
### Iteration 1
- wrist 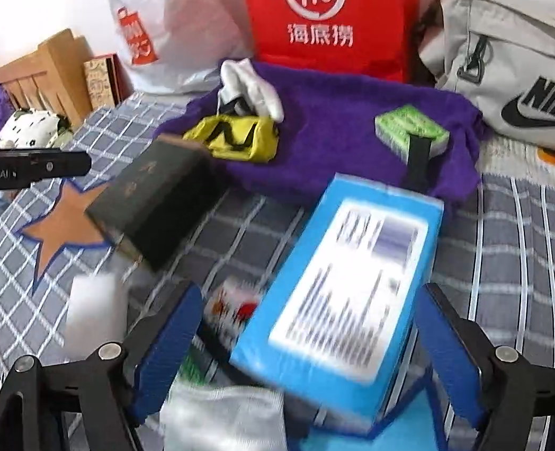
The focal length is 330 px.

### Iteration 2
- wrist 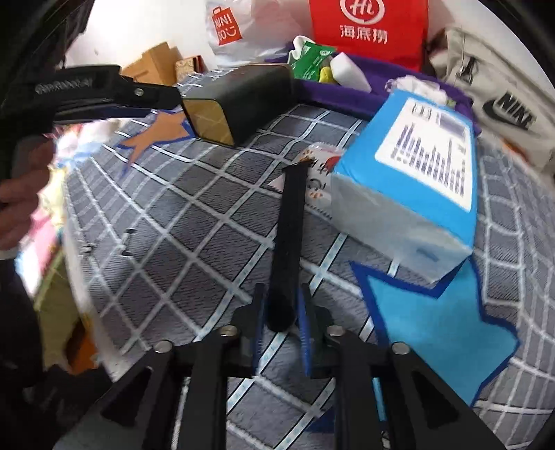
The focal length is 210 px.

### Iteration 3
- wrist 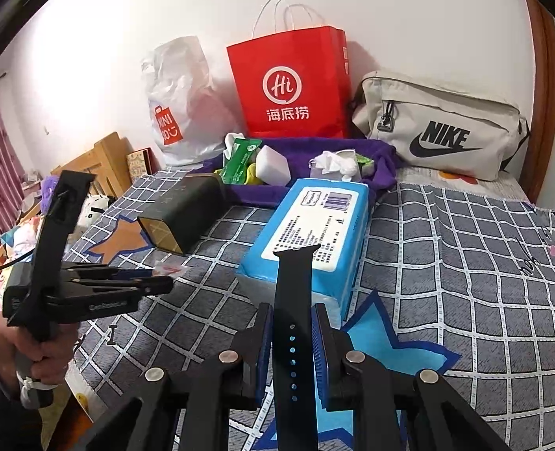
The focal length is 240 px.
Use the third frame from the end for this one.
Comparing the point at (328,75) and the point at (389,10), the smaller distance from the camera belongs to the point at (389,10).
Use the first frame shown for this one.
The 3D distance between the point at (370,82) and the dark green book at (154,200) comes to 0.30 m.
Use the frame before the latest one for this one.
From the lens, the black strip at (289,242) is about 0.14 m away.
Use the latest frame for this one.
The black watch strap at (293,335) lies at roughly 0.11 m from the camera.
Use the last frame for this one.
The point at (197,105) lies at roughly 0.48 m from the camera.
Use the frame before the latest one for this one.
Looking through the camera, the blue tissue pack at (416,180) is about 0.09 m away.
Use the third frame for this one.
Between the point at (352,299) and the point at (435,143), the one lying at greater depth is the point at (435,143).
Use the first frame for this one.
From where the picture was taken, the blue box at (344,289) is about 0.19 m away.
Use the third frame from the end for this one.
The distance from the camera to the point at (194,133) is 0.37 m.
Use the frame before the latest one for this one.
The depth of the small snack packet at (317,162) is 0.17 m.
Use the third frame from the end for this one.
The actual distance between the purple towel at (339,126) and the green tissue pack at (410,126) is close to 0.09 m.
